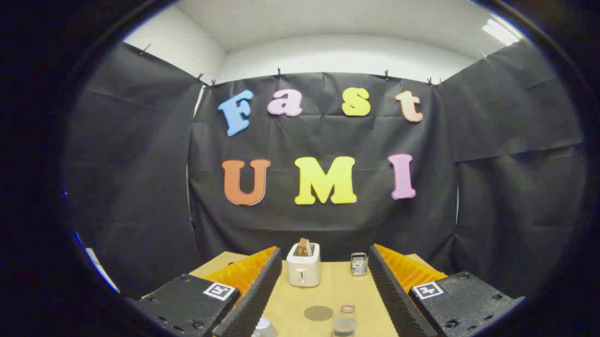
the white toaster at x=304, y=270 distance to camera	562 mm
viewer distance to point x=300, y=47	1343 mm
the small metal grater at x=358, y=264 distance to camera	649 mm
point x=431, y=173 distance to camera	905 mm
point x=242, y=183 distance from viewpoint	1053 mm
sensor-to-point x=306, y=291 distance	540 mm
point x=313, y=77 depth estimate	1140 mm
